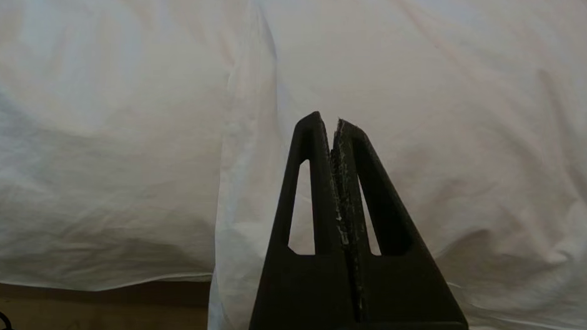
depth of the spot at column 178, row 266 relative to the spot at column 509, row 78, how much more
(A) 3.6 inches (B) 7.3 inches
A
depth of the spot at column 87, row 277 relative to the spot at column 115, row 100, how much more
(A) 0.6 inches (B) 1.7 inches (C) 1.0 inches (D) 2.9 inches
D
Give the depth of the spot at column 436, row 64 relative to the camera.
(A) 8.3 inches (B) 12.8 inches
B
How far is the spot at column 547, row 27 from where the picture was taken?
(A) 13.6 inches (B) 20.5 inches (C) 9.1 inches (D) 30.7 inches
A
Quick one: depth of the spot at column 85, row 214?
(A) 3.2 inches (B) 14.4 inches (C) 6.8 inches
B
